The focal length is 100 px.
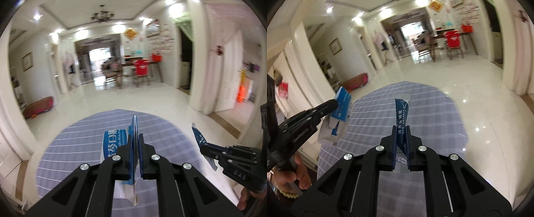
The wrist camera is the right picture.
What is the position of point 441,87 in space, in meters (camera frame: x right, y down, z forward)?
(0.615, -0.227, 1.490)

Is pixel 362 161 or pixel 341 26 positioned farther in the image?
pixel 341 26

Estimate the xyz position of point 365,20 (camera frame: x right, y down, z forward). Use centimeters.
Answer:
(-146.9, -336.6, 297.2)

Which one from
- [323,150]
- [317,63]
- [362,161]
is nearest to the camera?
[362,161]

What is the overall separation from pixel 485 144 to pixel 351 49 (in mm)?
3480

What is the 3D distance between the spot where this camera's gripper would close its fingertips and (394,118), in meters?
0.17

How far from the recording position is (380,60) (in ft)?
12.40

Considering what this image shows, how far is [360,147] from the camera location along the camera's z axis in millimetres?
250

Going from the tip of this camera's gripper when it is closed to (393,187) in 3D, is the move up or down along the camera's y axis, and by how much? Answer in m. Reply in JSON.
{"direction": "down", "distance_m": 0.120}

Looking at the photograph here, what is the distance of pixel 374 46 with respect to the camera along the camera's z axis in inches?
136.24

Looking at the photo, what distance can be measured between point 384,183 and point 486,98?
1.38 meters

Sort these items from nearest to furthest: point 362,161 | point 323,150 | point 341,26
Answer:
point 362,161 → point 323,150 → point 341,26

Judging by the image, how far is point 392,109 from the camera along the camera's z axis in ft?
1.11

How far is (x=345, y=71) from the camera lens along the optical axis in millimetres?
2896

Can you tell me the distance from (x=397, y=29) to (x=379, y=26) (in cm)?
109.5

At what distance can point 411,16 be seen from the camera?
11.407ft

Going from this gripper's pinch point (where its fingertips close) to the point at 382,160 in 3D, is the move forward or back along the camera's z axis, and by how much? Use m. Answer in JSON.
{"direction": "back", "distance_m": 0.061}

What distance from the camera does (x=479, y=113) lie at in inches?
34.50

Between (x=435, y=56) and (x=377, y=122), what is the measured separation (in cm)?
324.2

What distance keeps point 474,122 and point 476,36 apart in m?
2.40

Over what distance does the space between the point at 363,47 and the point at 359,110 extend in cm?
309.4

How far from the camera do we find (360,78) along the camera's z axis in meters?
2.73

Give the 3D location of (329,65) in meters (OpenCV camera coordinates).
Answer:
(-2.424, -1.273, 2.704)

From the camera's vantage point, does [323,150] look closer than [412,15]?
Yes

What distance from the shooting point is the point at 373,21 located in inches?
119.61

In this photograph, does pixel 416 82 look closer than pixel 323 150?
No

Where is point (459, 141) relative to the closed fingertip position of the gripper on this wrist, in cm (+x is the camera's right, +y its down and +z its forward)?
(11.6, 4.1, 4.3)
